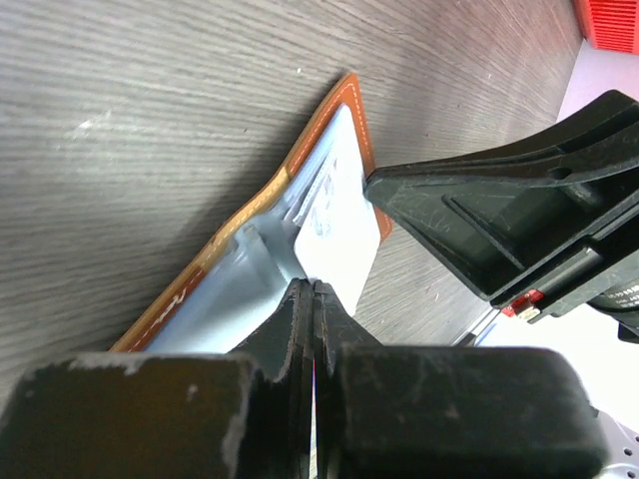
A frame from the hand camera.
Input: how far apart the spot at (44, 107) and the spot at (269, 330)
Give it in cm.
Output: 7 centimeters.
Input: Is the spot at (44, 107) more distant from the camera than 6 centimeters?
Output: Yes.
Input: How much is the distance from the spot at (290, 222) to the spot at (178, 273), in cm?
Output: 4 centimeters.
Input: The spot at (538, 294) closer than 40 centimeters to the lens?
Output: Yes.
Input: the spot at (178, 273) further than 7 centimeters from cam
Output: Yes.
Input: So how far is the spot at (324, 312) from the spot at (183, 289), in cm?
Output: 5 centimeters.
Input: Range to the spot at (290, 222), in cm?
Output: 13 centimeters.
